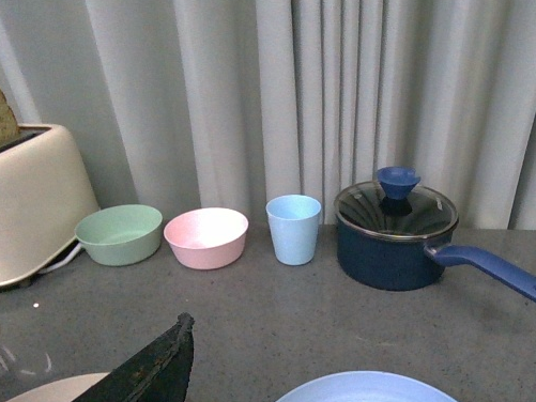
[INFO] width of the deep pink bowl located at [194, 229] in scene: 11.0 centimeters.
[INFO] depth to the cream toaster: 56.7 centimeters.
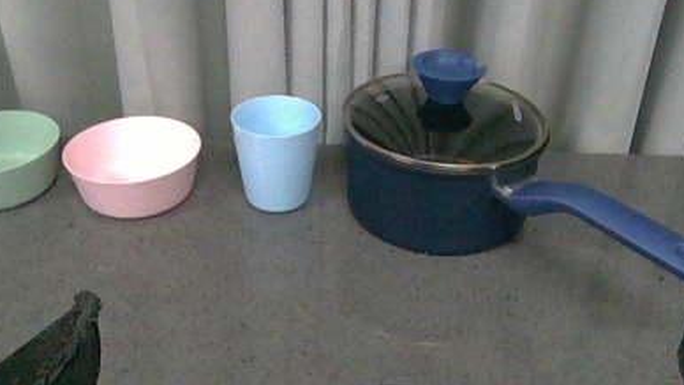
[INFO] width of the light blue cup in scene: 6.4 centimeters.
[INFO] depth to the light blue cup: 58.1 centimeters.
